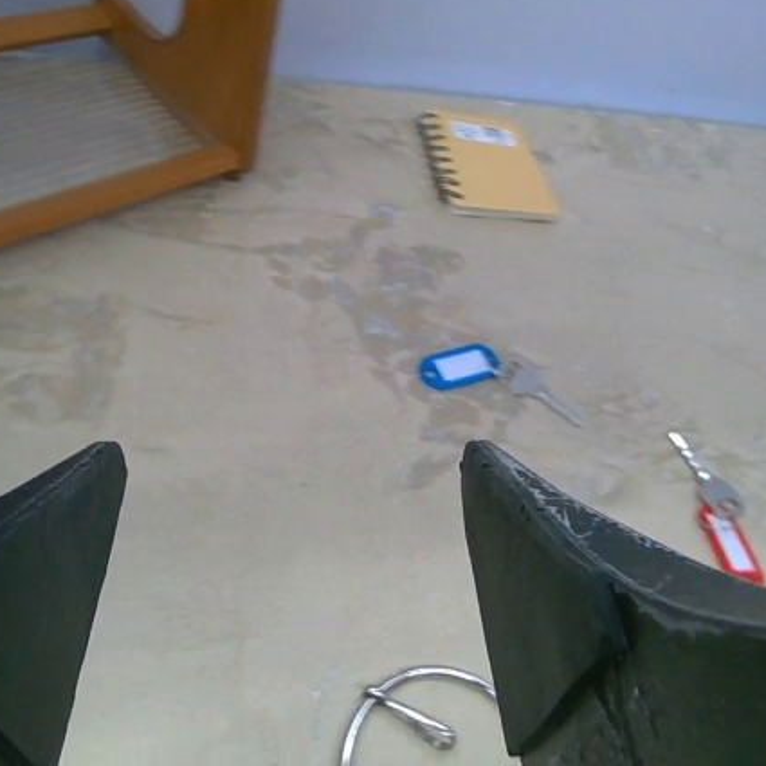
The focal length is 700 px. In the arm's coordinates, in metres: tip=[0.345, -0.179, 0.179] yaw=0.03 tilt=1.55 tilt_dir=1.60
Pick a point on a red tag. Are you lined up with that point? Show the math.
Red tag: at (736, 554)
Going straight down, the gripper lands at: (224, 679)
Offset right in the picture ≈ 0.250 m
Offset up in the picture ≈ 0.070 m
Picture right, in the arm's axes = (cos(yaw), sin(yaw)) = (cos(0.03), sin(0.03)) = (1.000, 0.030)
Picture up, in the arm's axes = (-sin(yaw), cos(yaw)) = (-0.030, 1.000)
Move = offset right × picture right + offset up × picture up = 0.250 × (1.000, 0.030) + 0.070 × (-0.030, 1.000) = (0.248, 0.078) m
New position = tip + move = (0.345, -0.179) + (0.248, 0.078) = (0.593, -0.101) m
Length of the move = √(0.248² + 0.078²) = 0.260 m
Lined up (within 0.02 m)? 0.260 ≥ 0.02, so no
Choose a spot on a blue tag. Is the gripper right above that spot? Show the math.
Blue tag: at (467, 364)
Going straight down, the gripper lands at: (224, 679)
Offset right in the picture ≈ 0.118 m
Offset up in the picture ≈ 0.167 m
Picture right, in the arm's axes = (cos(yaw), sin(yaw)) = (cos(0.03), sin(0.03)) = (1.000, 0.030)
Picture up, in the arm's axes = (-sin(yaw), cos(yaw)) = (-0.030, 1.000)
Move = offset right × picture right + offset up × picture up = 0.118 × (1.000, 0.030) + 0.167 × (-0.030, 1.000) = (0.113, 0.171) m
New position = tip + move = (0.345, -0.179) + (0.113, 0.171) = (0.458, -0.008) m
Length of the move = √(0.113² + 0.171²) = 0.205 m
Lined up (within 0.02 m)? 0.205 ≥ 0.02, so no
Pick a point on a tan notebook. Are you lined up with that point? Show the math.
Tan notebook: at (487, 172)
Going straight down, the gripper lands at: (224, 679)
Offset right in the picture ≈ 0.152 m
Offset up in the picture ≈ 0.336 m
Picture right, in the arm's axes = (cos(yaw), sin(yaw)) = (cos(0.03), sin(0.03)) = (1.000, 0.030)
Picture up, in the arm's axes = (-sin(yaw), cos(yaw)) = (-0.030, 1.000)
Move = offset right × picture right + offset up × picture up = 0.152 × (1.000, 0.030) + 0.336 × (-0.030, 1.000) = (0.142, 0.341) m
New position = tip + move = (0.345, -0.179) + (0.142, 0.341) = (0.487, 0.162) m
Length of the move = √(0.142² + 0.341²) = 0.369 m
Lined up (within 0.02 m)? 0.369 ≥ 0.02, so no
